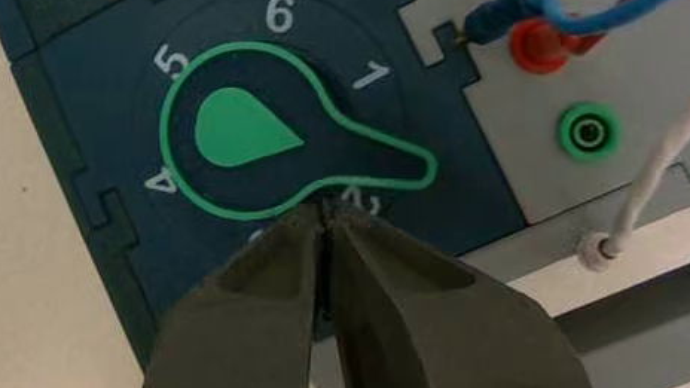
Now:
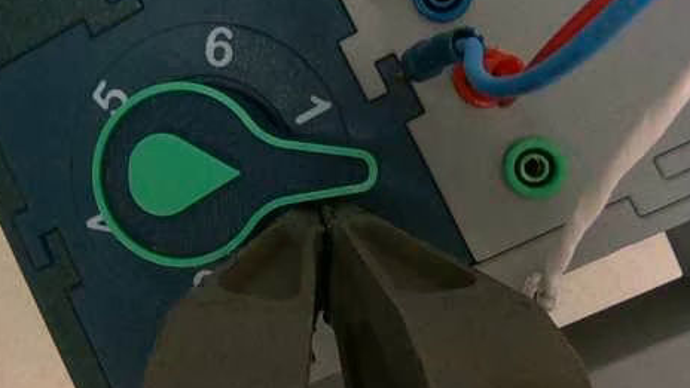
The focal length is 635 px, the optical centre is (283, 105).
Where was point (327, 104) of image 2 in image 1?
[385, 70]
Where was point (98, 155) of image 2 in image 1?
[166, 112]
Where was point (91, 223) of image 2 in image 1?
[149, 183]
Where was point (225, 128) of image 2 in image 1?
[290, 88]
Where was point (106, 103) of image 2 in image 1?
[167, 66]
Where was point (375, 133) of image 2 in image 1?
[431, 98]
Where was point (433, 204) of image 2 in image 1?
[488, 168]
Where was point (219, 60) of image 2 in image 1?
[279, 26]
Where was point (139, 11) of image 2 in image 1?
out of view
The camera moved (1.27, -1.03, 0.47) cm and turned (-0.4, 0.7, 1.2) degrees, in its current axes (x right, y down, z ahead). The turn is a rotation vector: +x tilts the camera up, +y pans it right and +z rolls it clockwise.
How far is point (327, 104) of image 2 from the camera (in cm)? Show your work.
In image 1: (385, 70)
Lens distortion: small
Without the rotation = (385, 70) rotated by (0.4, -0.7, -1.2) degrees = (376, 64)
Parallax in x = 376 - 327 = 49 px
Pixels from centre = 376 - 283 = 93 px
Depth = (focal length * move right - pixels from centre * move ahead) / parallax = (635 * 1.27 - 93 * 0.47) / 49 = (806.45 - 43.71) / 49 = 762.74 / 49 = 15.6 cm
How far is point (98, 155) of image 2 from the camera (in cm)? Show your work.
In image 1: (166, 112)
Lens distortion: small
Without the rotation = (166, 112) rotated by (0.4, -0.7, -1.2) degrees = (158, 110)
Parallax in x = 158 - 98 = 60 px
Pixels from centre = 158 - 283 = -125 px
Depth = (focal length * move right - pixels from centre * move ahead) / parallax = (635 * 1.27 - (-125) * 0.47) / 60 = (806.45 - (-58.75)) / 60 = 865.2 / 60 = 14.4 cm
